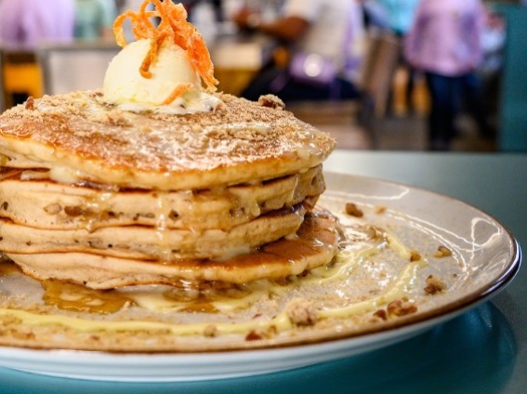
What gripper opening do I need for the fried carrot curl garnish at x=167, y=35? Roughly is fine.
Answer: 33 millimetres
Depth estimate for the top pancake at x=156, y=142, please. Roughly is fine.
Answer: 431 millimetres
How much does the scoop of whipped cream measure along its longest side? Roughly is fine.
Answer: 45 millimetres
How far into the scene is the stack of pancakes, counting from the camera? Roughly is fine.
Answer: 424 millimetres
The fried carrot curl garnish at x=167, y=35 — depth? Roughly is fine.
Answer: 486 millimetres
